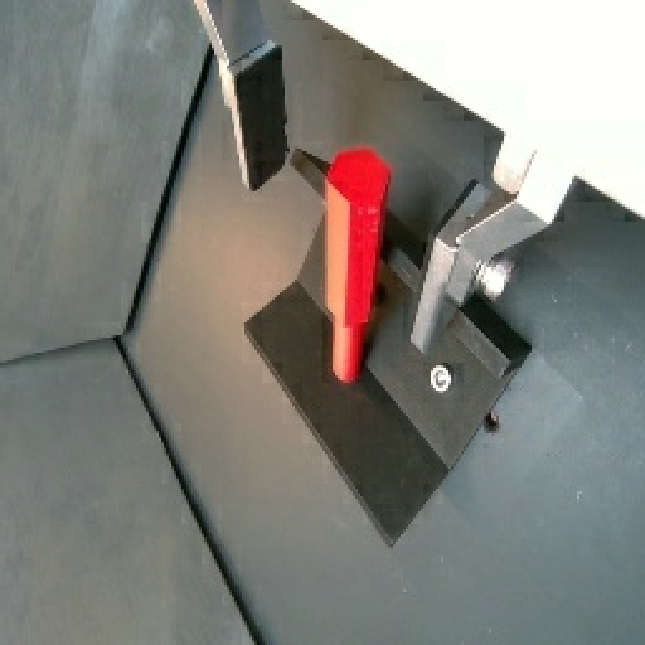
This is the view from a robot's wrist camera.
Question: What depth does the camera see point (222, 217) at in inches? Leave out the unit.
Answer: 11.6

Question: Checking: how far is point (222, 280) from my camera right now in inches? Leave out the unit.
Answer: 11.7

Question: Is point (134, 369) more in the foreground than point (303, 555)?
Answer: no

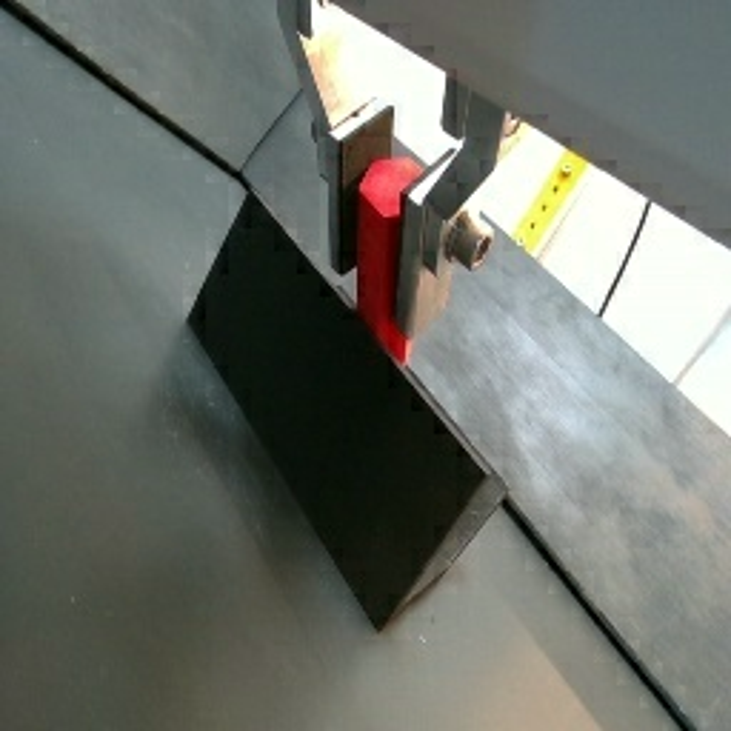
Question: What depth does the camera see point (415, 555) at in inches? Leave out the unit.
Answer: 5.1

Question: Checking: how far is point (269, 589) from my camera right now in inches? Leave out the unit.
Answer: 4.5

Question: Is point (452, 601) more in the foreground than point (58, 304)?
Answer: no

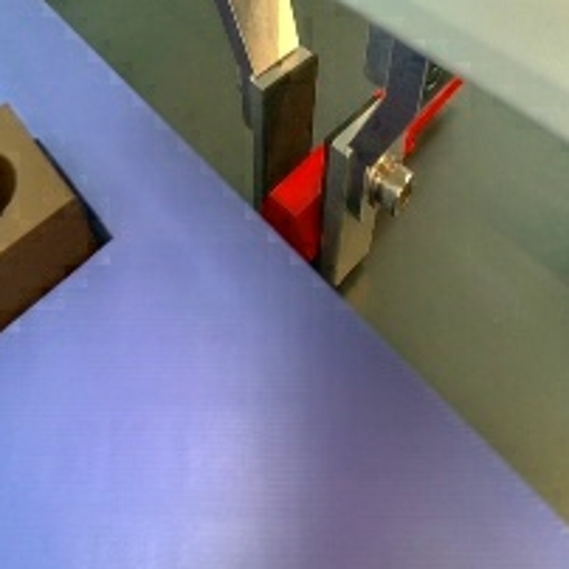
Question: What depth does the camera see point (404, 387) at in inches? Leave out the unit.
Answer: 2.7

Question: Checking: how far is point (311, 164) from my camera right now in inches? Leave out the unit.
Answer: 5.9

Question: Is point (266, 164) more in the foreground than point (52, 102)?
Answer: no

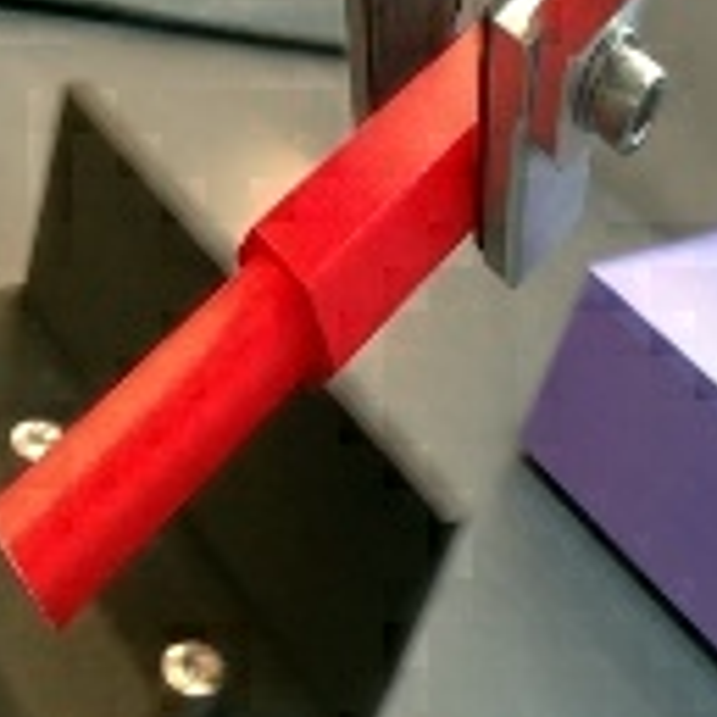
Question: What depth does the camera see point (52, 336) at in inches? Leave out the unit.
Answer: 8.3

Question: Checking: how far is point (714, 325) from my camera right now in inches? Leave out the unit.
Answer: 10.7

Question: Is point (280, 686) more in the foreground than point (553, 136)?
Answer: no

